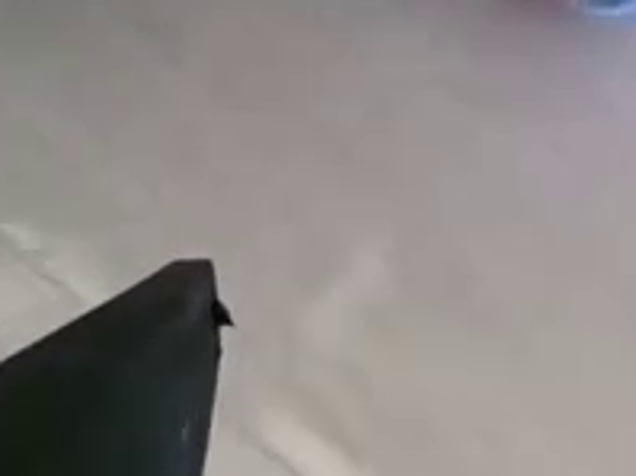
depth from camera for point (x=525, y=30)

about 37.2 centimeters

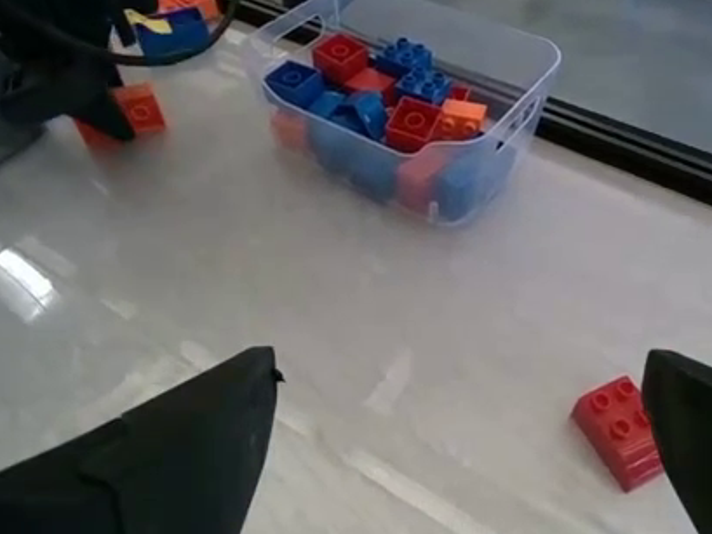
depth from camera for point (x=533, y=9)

about 226.8 centimeters

